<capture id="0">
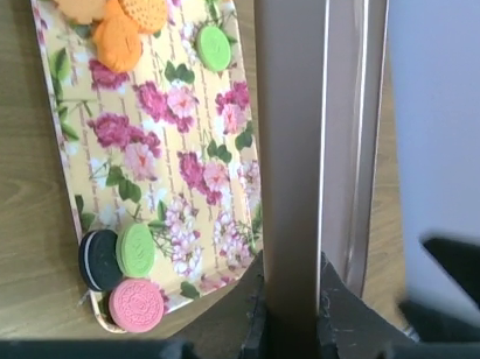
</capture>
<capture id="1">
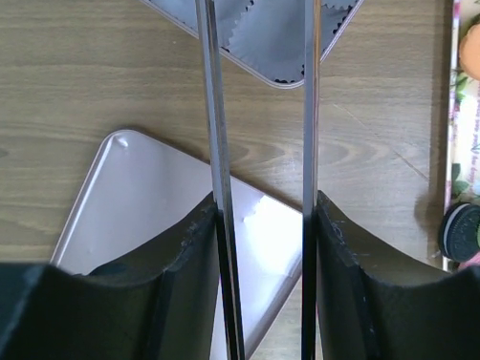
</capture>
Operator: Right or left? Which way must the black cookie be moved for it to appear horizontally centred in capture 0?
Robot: Right
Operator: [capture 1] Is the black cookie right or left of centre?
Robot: Right
